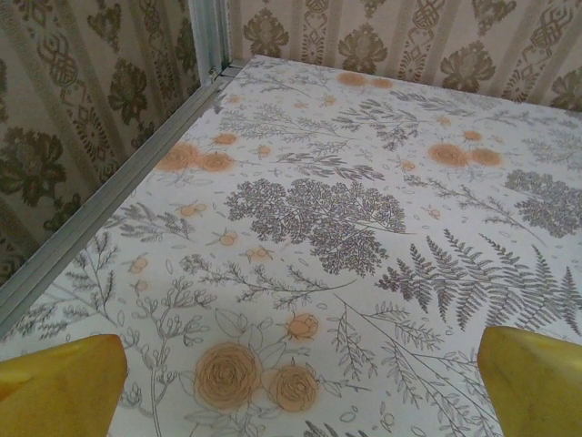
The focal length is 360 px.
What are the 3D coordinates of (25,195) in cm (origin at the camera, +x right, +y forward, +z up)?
(-23.4, 30.6, 2.1)

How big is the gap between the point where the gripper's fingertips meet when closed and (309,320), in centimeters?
15.1

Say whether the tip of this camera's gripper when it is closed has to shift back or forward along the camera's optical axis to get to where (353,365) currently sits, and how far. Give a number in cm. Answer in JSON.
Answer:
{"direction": "forward", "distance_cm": 12.7}

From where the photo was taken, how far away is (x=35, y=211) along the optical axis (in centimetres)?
31.8

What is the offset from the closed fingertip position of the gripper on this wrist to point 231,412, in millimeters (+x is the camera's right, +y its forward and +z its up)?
(-37, 106, -76)

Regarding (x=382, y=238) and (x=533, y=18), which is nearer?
(x=382, y=238)

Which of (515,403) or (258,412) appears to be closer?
(515,403)

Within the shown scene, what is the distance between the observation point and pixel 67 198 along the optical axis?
349 millimetres

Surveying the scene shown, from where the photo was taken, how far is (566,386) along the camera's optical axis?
0.065 metres

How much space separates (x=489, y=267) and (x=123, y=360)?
27.1 centimetres

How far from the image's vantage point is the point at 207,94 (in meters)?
0.472

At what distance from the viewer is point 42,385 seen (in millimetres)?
67

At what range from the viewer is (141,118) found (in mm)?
433

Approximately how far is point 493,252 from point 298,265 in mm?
161

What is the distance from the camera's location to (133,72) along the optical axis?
39.9cm

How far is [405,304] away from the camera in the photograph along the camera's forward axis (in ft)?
0.827

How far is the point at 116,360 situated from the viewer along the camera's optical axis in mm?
92

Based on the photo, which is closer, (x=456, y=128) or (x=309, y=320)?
(x=309, y=320)

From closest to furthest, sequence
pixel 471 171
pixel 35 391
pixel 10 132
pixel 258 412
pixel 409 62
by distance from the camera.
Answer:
pixel 35 391 → pixel 258 412 → pixel 10 132 → pixel 471 171 → pixel 409 62

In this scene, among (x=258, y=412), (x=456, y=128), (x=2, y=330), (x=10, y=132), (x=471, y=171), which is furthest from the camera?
(x=456, y=128)

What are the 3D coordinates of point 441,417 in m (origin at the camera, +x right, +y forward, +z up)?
(0.085, 0.203, -0.115)

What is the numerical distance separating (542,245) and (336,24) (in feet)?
1.217

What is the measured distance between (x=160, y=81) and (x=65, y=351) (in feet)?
1.447

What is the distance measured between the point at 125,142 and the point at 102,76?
7.9cm

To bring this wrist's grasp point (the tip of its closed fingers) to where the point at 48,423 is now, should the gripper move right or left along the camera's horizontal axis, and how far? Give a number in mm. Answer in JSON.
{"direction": "left", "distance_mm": 49}

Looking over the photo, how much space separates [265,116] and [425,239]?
0.745 feet

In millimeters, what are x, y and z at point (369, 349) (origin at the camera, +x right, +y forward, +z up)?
(49, 229, -84)
